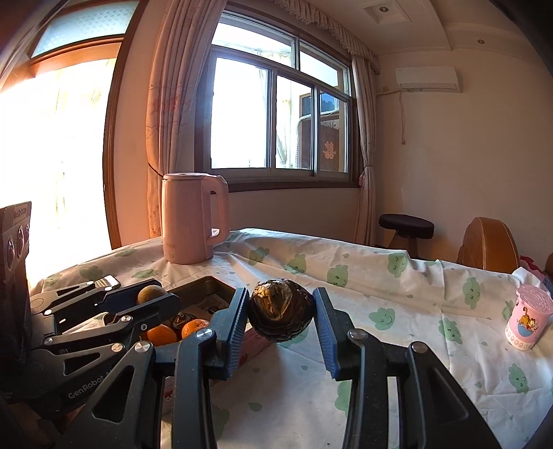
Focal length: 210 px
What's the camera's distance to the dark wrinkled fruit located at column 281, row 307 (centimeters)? 10.3 centimeters
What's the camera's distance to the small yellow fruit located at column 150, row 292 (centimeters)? 13.6 centimeters
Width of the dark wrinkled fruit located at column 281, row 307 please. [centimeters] 3.4 centimeters
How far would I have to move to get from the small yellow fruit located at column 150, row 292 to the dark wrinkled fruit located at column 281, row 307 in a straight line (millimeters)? 103 millimeters
